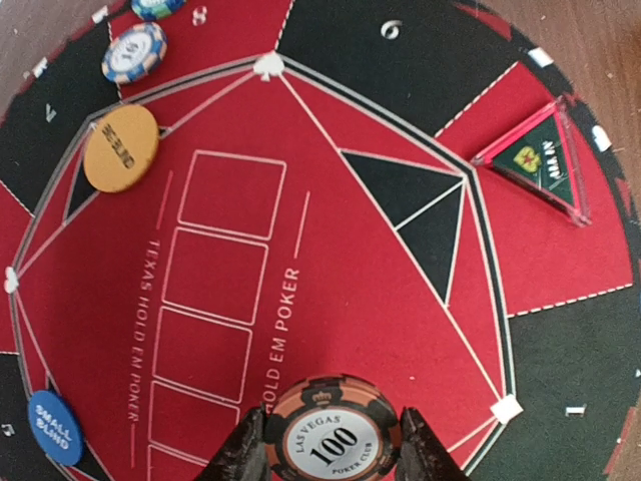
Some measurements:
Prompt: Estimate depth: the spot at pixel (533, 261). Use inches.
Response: 5.4

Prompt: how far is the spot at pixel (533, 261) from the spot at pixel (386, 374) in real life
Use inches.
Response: 3.4

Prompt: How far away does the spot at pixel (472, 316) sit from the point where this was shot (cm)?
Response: 13.7

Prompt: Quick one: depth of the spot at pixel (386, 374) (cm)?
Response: 13.6

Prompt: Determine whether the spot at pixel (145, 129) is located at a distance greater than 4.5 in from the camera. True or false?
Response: True

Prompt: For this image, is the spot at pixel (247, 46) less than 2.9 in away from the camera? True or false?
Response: False

